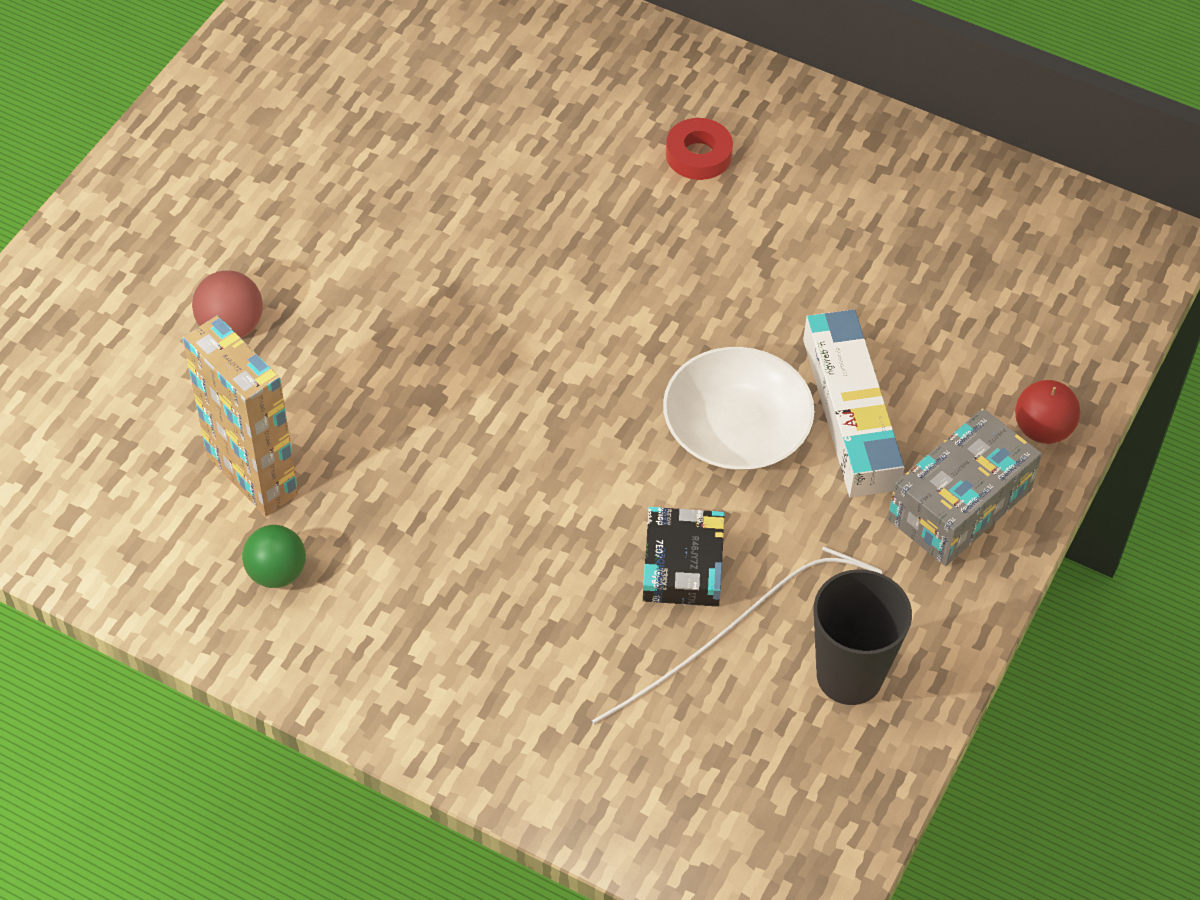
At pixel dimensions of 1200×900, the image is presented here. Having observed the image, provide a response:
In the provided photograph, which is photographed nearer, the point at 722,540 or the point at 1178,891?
the point at 722,540

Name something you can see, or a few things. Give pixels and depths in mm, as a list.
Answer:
- bowl (738, 408): 2293 mm
- ball (228, 301): 2283 mm

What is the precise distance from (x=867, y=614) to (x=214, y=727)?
1.02m

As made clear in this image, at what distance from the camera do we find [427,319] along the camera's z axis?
92.64 inches

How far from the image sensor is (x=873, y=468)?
2.21 metres

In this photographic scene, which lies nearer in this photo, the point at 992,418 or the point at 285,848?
the point at 992,418

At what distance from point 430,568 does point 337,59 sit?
2.114 ft

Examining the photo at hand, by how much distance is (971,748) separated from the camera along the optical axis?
2833 millimetres

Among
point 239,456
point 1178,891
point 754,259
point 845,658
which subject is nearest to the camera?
point 845,658

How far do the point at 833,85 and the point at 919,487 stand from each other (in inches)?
21.89

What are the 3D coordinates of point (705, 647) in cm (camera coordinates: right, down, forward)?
(9.4, 17.5, 214.3)

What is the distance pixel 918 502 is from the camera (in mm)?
2167

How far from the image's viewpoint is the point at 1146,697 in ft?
9.44

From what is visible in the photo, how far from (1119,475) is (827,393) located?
674 mm

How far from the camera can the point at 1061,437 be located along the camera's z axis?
2.25 meters

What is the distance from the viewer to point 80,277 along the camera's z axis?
237.6cm

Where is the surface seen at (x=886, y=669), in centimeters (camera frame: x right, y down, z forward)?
(24.6, 18.8, 207.0)

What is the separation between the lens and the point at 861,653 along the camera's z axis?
6.622 feet
